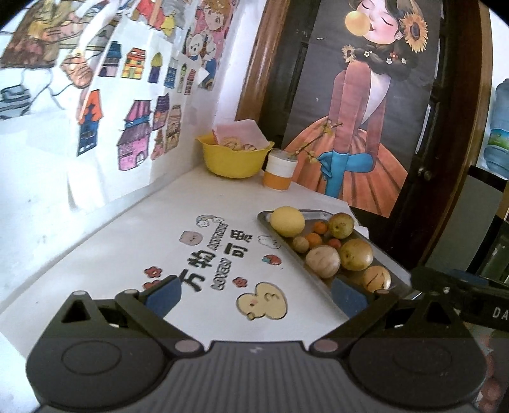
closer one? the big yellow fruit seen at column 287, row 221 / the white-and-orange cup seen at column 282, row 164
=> It's the big yellow fruit.
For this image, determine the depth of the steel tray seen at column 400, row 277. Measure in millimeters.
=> About 360mm from the camera.
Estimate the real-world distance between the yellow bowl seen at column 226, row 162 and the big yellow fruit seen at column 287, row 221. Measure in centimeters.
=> Approximately 27.5cm.
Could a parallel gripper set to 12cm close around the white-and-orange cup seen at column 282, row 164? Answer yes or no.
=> Yes.
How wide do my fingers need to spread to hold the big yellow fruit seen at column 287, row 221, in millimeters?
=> Something like 59mm.
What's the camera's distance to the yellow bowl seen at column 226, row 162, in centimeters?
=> About 59.1cm.
